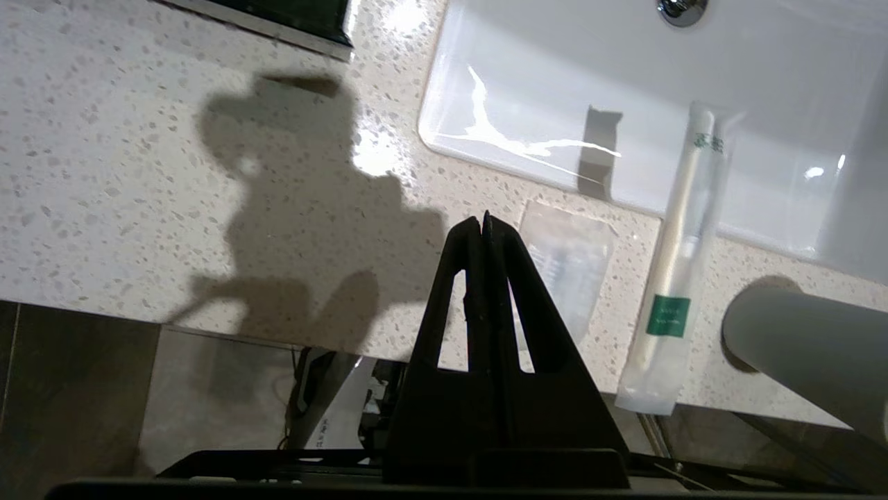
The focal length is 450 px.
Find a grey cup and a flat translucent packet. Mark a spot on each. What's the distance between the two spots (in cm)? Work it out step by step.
Grey cup: pixel (812, 347), depth ≈ 26.9 cm
Flat translucent packet: pixel (569, 268), depth ≈ 29.2 cm
Offset in the image plane ≈ 14.9 cm
Depth offset = 29.2 - 26.9 = 2.3 cm
Distance = √(offset in the image plane² + depth offset²) = √(14.9² + 2.3²) = 15.1 cm
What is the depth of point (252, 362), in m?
1.175
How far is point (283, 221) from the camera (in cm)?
25.1
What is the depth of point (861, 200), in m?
0.469
